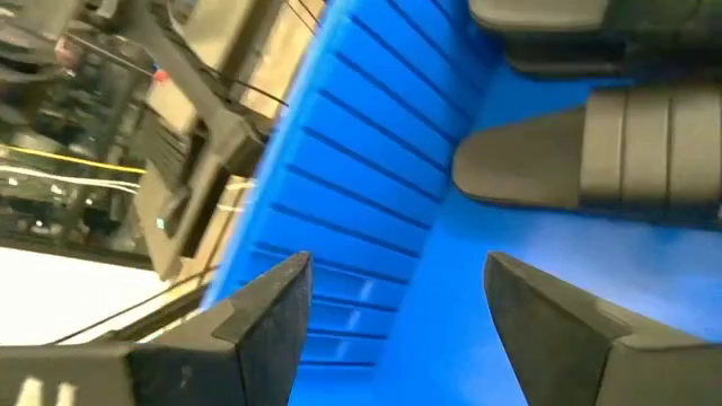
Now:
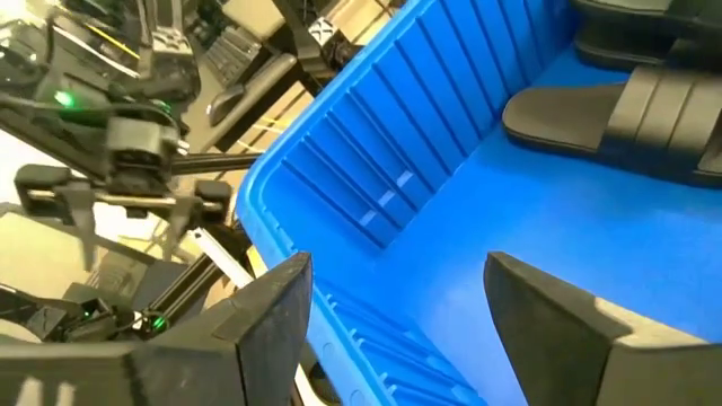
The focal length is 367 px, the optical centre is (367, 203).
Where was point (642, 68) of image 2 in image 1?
[599, 93]
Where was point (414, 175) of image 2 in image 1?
[376, 280]
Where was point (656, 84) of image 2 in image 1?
[623, 114]
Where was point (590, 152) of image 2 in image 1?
[569, 208]
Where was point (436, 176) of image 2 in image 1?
[402, 266]
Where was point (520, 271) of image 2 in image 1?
on the gripper
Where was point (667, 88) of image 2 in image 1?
[639, 117]
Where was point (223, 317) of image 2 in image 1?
on the gripper
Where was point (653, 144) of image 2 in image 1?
[647, 199]
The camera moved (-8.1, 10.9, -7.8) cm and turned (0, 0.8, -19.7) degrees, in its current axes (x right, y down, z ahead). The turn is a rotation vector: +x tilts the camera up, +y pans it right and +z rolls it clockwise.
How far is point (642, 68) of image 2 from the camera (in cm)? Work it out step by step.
In image 1: (599, 93)
Lens distortion: small
With the camera's turn undone = (599, 93) rotated by (0, -0.8, 19.7) degrees = (615, 177)
Disparity in y = 177 - 68 = 109 px
Pixels from centre = 177 - 203 = -26 px
Depth = (focal length * move down - pixels from centre * move ahead) / disparity = (367 * 10.9 - (-26) * (-7.8)) / 109 = (4000.3 - 202.8) / 109 = 3797.5 / 109 = 34.8 cm
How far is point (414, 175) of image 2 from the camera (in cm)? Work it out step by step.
In image 1: (376, 280)
Lens distortion: small
With the camera's turn undone = (376, 280) rotated by (0, -0.8, 19.7) degrees = (344, 278)
Disparity in y = 278 - 175 = 103 px
Pixels from centre = 278 - 203 = 75 px
Depth = (focal length * move down - pixels from centre * move ahead) / disparity = (367 * 10.9 - 75 * (-7.8)) / 103 = (4000.3 - (-585)) / 103 = 4585.3 / 103 = 44.5 cm
